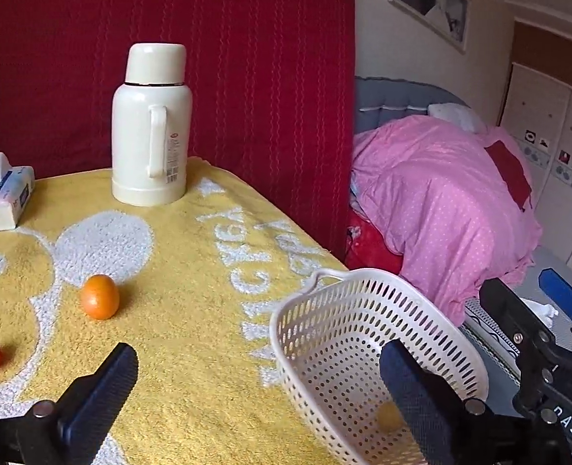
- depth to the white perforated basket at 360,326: 29 cm
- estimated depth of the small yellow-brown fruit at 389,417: 21 cm
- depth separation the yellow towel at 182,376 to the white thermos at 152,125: 12 cm
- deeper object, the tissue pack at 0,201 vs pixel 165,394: the tissue pack at 0,201
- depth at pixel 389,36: 152 cm
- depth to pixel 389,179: 126 cm
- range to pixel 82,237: 33 cm
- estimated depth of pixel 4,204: 28 cm
